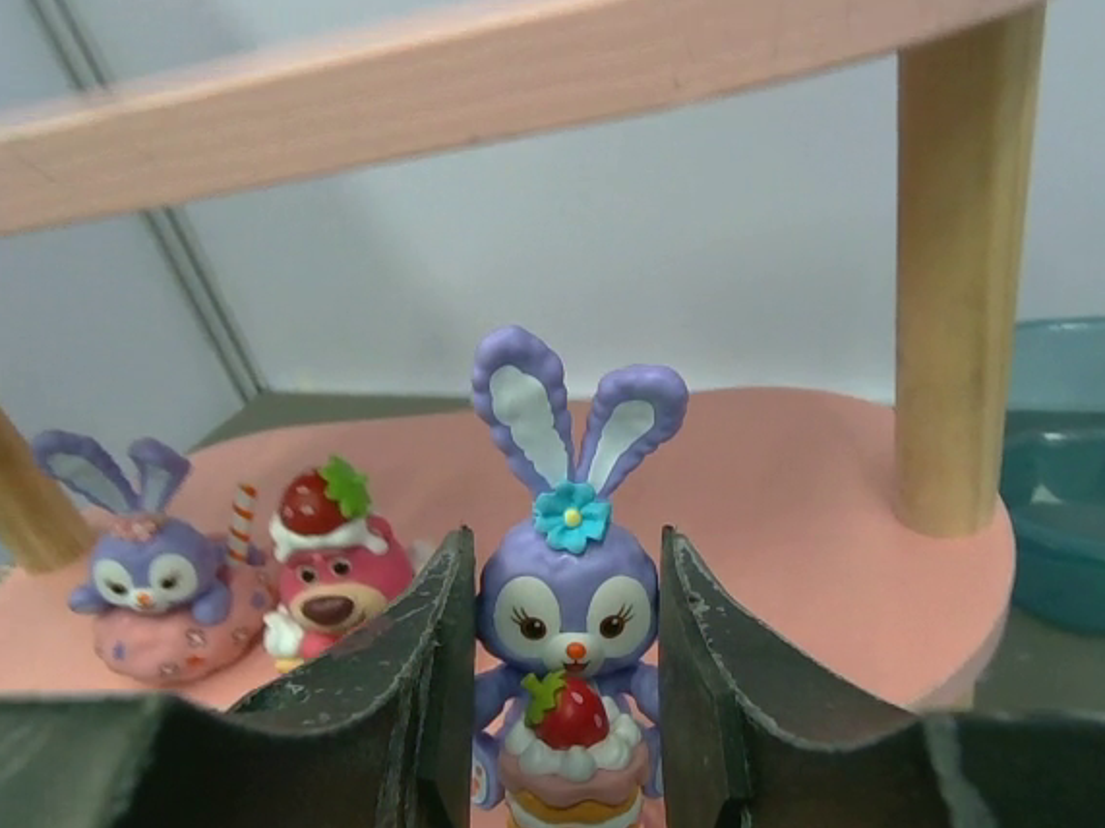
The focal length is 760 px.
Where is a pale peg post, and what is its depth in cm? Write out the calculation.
Location: (966, 267)
Endpoints: (898, 259), (1018, 271)
Apparent size = √((1018 − 898)² + (271 − 259)²) = 121 px
Actual size ≈ 2.9 cm
Depth = focal length × actual size ÷ apparent size = 760 × 2.9 ÷ 121 = 18.2 cm
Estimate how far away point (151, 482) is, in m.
0.222
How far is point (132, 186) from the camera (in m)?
0.127
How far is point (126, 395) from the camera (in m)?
0.815
